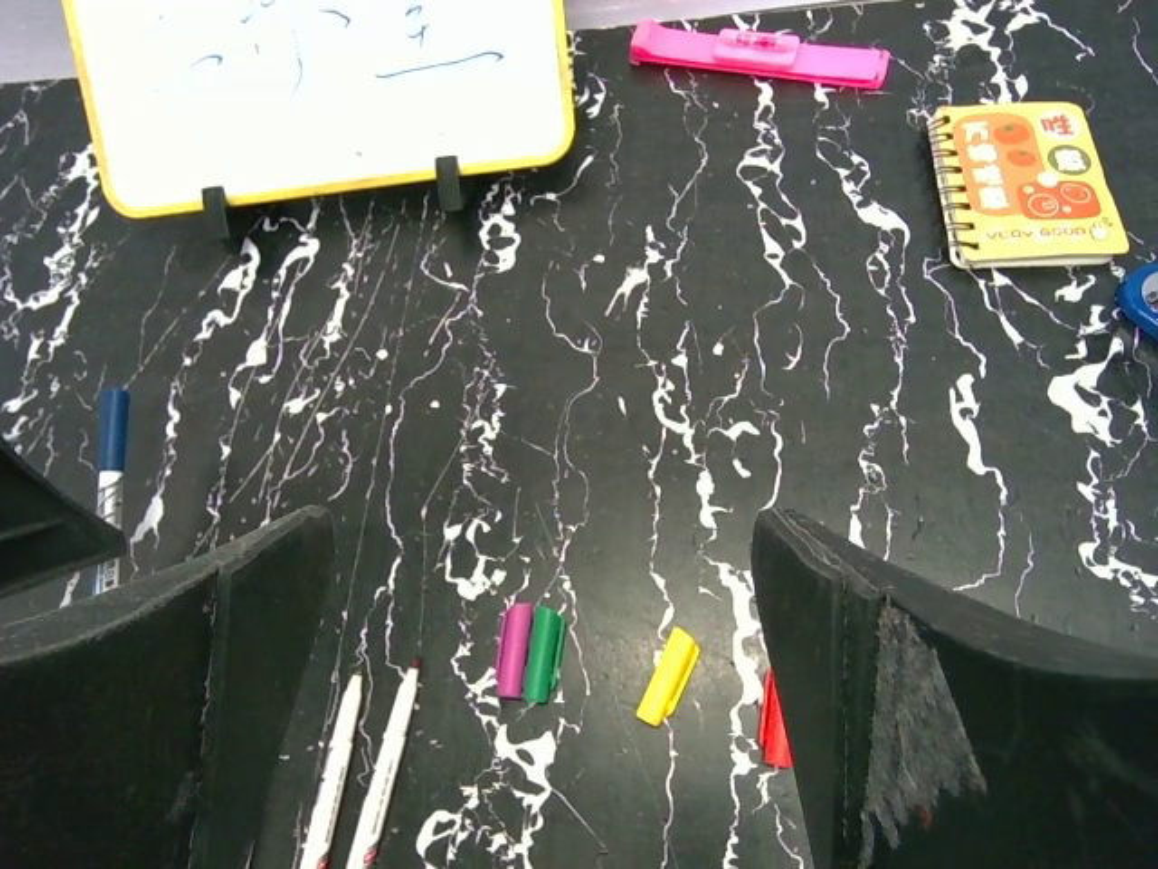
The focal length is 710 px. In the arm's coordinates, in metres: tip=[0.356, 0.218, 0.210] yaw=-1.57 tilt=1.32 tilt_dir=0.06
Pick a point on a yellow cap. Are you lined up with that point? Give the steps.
Yellow cap: at (681, 652)
Where the gripper would land if lowered straight down: (635, 653)
Error right in the image ≈ 0.020 m
Error up in the image ≈ -0.002 m
Image right, in the arm's axes = (cos(yaw), sin(yaw)) = (cos(-1.57), sin(-1.57)) = (0.001, -1.000)
Image up, in the arm's axes = (-sin(yaw), cos(yaw)) = (1.000, 0.001)
Move = error right * image right + error up * image up = 0.020 * (0.001, -1.000) + (-0.002) * (1.000, 0.001) = (-0.002, -0.020) m
Target = tip + move = (0.356, 0.218) + (-0.002, -0.020) = (0.354, 0.198) m
Length of the move = sqrt((-0.002)^2 + (-0.020)^2) = 0.02010 m
Lined up (within 0.02 m)? 0.02010 >= 0.02, so no
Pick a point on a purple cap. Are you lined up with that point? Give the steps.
Purple cap: at (516, 623)
Where the gripper would land if lowered straight down: (635, 653)
Error right in the image ≈ -0.053 m
Error up in the image ≈ 0.013 m
Image right, in the arm's axes = (cos(yaw), sin(yaw)) = (cos(-1.57), sin(-1.57)) = (0.001, -1.000)
Image up, in the arm's axes = (-sin(yaw), cos(yaw)) = (1.000, 0.001)
Move = error right * image right + error up * image up = -0.053 * (0.001, -1.000) + 0.013 * (1.000, 0.001) = (0.013, 0.053) m
Target = tip + move = (0.356, 0.218) + (0.013, 0.053) = (0.369, 0.271) m
Length of the move = sqrt(0.013^2 + 0.053^2) = 0.055 m
Lined up (within 0.02 m)? 0.055 >= 0.02, so no
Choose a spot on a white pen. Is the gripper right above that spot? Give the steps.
White pen: at (371, 815)
Where the gripper would land if lowered straight down: (635, 653)
Error right in the image ≈ -0.115 m
Error up in the image ≈ -0.066 m
Image right, in the arm's axes = (cos(yaw), sin(yaw)) = (cos(-1.57), sin(-1.57)) = (0.001, -1.000)
Image up, in the arm's axes = (-sin(yaw), cos(yaw)) = (1.000, 0.001)
Move = error right * image right + error up * image up = -0.115 * (0.001, -1.000) + (-0.066) * (1.000, 0.001) = (-0.066, 0.115) m
Target = tip + move = (0.356, 0.218) + (-0.066, 0.115) = (0.290, 0.333) m
Length of the move = sqrt((-0.066)^2 + 0.115^2) = 0.133 m
Lined up (within 0.02 m)? 0.133 >= 0.02, so no
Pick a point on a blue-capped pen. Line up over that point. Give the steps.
Blue-capped pen: at (114, 399)
Where the gripper would land if lowered straight down: (635, 653)
Error right in the image ≈ -0.293 m
Error up in the image ≈ 0.147 m
Image right, in the arm's axes = (cos(yaw), sin(yaw)) = (cos(-1.57), sin(-1.57)) = (0.001, -1.000)
Image up, in the arm's axes = (-sin(yaw), cos(yaw)) = (1.000, 0.001)
Move = error right * image right + error up * image up = -0.293 * (0.001, -1.000) + 0.147 * (1.000, 0.001) = (0.147, 0.293) m
Target = tip + move = (0.356, 0.218) + (0.147, 0.293) = (0.503, 0.511) m
Length of the move = sqrt(0.147^2 + 0.293^2) = 0.328 m
Lined up to begin with (within 0.02 m)? 0.328 >= 0.02, so no
